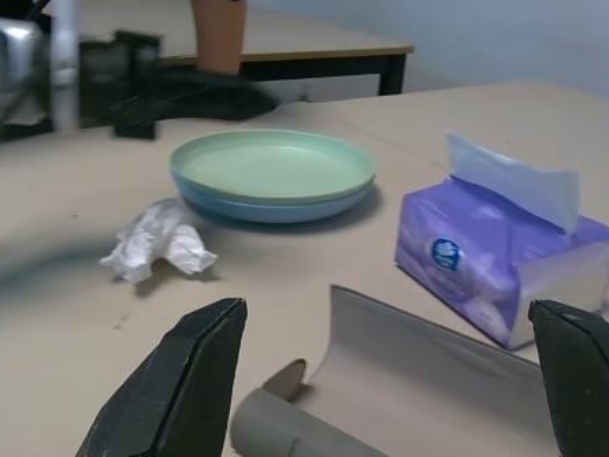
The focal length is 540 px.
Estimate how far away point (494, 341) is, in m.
0.335
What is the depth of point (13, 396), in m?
0.262
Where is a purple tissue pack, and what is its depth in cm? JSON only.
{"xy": [490, 257], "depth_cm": 32.7}
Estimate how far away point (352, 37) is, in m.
1.516
